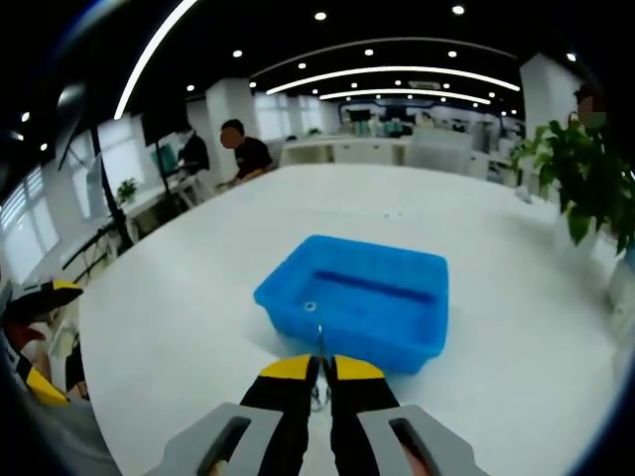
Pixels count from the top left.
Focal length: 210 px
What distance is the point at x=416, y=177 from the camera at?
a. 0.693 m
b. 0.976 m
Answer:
a
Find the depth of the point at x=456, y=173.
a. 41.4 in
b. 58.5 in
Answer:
a
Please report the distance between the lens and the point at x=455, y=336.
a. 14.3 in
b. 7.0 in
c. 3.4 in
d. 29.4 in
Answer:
b
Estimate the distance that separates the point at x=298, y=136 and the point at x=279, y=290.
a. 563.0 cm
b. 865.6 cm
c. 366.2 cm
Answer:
a
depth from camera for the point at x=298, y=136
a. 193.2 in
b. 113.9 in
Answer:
a
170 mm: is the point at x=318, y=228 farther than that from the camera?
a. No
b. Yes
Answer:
b
